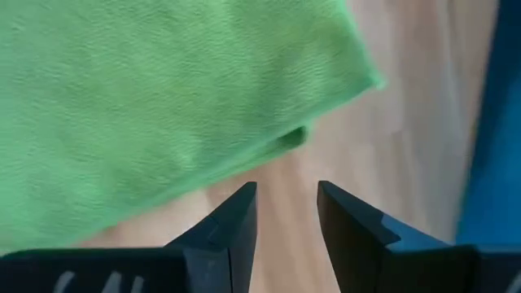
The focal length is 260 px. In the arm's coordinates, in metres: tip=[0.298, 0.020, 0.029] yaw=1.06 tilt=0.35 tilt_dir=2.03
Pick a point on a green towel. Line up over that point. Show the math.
Green towel: pixel (164, 92)
Where the gripper would land: (268, 175)
Gap right in the picture ≈ -0.054 m
Gap up in the picture ≈ 0.043 m
Picture right, in the arm's axes = (cos(yaw), sin(yaw)) = (cos(1.06), sin(1.06)) = (0.489, 0.872)
Picture up, in the arm's axes = (-sin(yaw), cos(yaw)) = (-0.872, 0.489)
Move = gap right × picture right + gap up × picture up = -0.054 × (0.489, 0.872) + 0.043 × (-0.872, 0.489) = (-0.064, -0.026) m
New position = tip + move = (0.298, 0.020) + (-0.064, -0.026) = (0.234, -0.006) m
Length of the move = √((-0.064)² + (-0.026)²) = 0.069 m
Lined up already (within 0.02 m)? 0.069 ≥ 0.02, so no
